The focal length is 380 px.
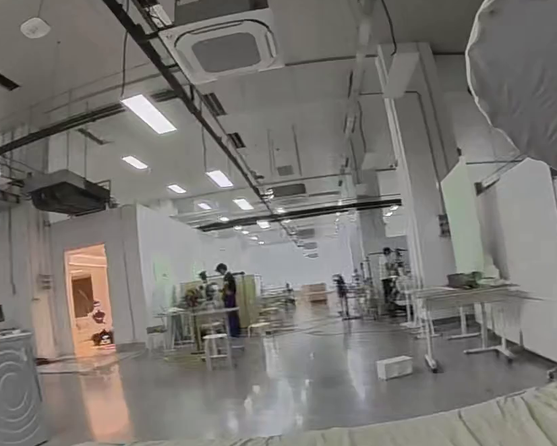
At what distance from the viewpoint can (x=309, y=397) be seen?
3.093m

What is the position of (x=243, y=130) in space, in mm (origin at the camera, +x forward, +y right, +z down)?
(9258, -862, -2268)

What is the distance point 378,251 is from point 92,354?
6.228 m

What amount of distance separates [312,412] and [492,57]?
259.6 centimetres

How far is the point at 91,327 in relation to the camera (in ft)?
24.065

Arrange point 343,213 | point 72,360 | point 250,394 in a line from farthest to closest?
point 343,213, point 72,360, point 250,394

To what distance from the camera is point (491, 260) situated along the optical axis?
12.111ft

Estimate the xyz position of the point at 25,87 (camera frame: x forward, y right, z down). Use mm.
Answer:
(6037, -4693, -2722)

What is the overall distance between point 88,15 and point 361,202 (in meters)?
6.381

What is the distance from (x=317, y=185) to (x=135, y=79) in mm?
4619

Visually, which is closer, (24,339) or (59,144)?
(24,339)

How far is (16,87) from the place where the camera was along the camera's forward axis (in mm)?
5926

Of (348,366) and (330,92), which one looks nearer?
(348,366)

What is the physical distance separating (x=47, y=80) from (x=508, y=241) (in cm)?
759.8

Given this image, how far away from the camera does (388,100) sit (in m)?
6.743

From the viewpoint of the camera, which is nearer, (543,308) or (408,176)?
(543,308)

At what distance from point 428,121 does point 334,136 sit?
2.933m

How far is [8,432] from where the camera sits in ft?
6.240

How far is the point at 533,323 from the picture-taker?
2920 mm

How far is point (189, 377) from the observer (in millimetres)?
4449

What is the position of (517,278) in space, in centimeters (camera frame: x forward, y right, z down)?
(329.0, 235.8, 47.2)

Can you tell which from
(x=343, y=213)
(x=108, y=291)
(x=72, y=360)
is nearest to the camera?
(x=72, y=360)

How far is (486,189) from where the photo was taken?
4.013 metres
